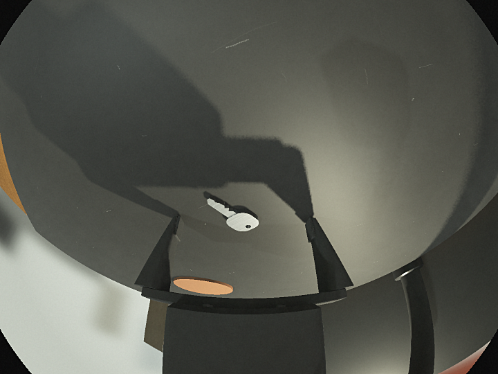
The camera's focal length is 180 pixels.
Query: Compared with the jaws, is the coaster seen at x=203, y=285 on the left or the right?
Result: left
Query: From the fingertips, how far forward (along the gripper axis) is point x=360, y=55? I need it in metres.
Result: approx. 0.007 m
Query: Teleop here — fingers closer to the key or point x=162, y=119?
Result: the key
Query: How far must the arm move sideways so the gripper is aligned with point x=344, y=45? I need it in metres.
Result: 0.040 m to the right
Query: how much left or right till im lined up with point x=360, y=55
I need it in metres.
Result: 0.048 m to the right
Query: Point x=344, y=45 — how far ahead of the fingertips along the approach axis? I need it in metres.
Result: approx. 0.008 m
